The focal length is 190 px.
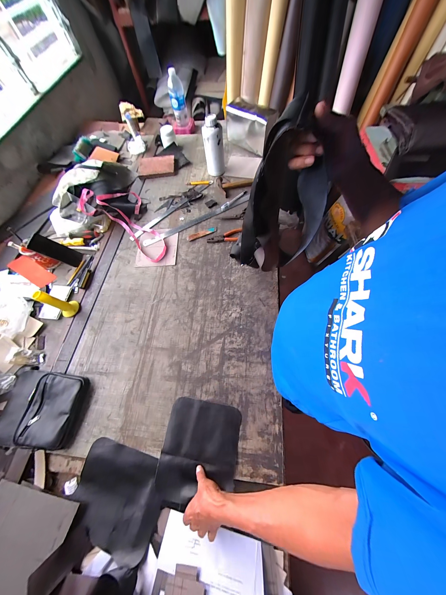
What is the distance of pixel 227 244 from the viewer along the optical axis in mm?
796

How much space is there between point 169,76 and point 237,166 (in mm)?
582

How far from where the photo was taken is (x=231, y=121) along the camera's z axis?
1069mm

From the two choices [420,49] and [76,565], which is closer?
[76,565]

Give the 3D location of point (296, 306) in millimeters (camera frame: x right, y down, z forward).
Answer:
(167, 20, 441)

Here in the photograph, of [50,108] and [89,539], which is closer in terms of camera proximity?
[89,539]

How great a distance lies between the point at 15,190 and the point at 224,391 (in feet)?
4.723

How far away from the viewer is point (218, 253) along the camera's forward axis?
78.5cm

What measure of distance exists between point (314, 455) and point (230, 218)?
1498 mm

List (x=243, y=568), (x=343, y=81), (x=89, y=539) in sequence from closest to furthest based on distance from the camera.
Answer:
(x=243, y=568), (x=89, y=539), (x=343, y=81)

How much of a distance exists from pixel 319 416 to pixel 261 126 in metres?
1.212

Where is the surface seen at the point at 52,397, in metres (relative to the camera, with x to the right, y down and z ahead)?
(-0.499, 0.292, 0.569)

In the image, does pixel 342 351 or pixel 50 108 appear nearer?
pixel 342 351

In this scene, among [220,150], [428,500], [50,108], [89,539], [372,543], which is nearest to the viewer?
[428,500]

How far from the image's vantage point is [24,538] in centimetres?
45.9

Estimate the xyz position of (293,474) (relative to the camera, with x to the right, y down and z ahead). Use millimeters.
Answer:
(440, 1094, 1205)

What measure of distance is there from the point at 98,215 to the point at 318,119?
2.977 ft

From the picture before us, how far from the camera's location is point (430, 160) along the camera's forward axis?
35.53 inches

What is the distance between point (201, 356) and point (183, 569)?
0.443 meters

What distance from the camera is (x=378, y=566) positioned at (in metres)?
0.188

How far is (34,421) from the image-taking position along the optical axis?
0.548 metres

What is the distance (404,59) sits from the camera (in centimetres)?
119.2

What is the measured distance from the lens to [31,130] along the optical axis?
1.054m
